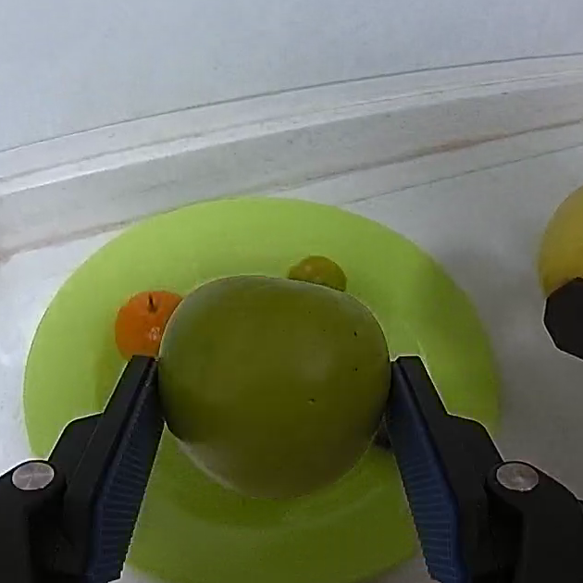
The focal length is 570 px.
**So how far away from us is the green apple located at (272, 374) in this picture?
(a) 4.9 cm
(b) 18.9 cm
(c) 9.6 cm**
c

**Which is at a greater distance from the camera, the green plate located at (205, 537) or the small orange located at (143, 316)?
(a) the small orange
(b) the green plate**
a

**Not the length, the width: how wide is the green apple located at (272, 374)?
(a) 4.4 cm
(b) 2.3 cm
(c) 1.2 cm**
a

